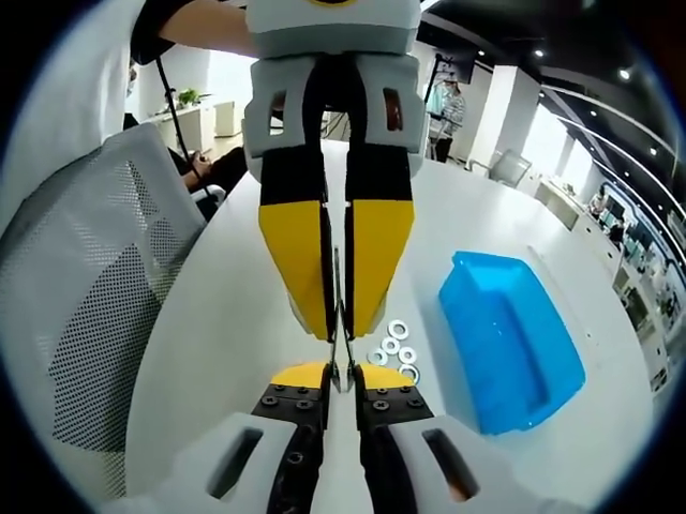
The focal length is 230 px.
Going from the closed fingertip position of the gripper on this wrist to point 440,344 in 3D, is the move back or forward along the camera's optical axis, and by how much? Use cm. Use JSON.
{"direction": "forward", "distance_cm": 5.2}

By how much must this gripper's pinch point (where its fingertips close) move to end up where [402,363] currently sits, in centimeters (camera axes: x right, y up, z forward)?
(4.2, -1.8, 3.6)

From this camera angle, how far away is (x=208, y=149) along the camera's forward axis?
8.692 ft

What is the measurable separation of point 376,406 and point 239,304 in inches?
5.78

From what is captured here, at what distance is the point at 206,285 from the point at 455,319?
0.759 ft

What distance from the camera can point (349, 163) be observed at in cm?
7.4

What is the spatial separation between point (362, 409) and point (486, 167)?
285.8cm

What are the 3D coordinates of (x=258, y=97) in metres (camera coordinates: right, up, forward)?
(-0.036, 0.070, 0.073)

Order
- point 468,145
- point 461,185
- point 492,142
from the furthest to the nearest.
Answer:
point 468,145 > point 492,142 > point 461,185

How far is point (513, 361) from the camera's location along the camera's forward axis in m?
0.165

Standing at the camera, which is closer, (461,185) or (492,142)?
(461,185)

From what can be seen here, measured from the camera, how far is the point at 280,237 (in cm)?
7.0

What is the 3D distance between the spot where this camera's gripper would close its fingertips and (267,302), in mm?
94

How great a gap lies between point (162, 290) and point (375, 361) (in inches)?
8.61

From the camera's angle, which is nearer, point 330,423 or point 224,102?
point 330,423

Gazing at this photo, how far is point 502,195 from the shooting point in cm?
58.9

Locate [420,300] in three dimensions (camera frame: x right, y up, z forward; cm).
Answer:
(7.6, -3.8, 21.3)

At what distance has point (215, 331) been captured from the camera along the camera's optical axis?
153mm

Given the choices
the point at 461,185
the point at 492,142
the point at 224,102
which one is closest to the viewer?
the point at 461,185

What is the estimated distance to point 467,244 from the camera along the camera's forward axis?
1.012 feet

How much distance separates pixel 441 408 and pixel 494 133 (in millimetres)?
4422

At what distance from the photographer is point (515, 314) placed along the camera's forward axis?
0.683 ft

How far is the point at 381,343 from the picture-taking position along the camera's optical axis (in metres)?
0.173

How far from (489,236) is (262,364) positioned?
396mm

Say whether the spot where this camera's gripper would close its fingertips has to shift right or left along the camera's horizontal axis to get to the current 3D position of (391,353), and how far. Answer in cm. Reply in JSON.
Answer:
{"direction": "right", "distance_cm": 3.4}

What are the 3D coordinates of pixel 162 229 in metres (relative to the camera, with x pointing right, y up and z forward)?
(-0.198, 0.035, 0.187)

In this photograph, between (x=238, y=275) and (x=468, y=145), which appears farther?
(x=468, y=145)
